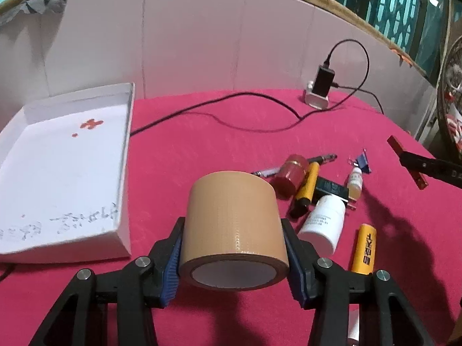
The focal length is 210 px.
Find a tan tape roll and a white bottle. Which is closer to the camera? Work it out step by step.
Tan tape roll: pixel (231, 219), depth: about 8.4 cm
White bottle: pixel (324, 222), depth: about 15.8 cm
Depths: 8.4 < 15.8
Closer to the camera: tan tape roll
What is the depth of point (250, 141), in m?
0.296
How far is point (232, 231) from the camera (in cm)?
7.9
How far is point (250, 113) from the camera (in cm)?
36.3
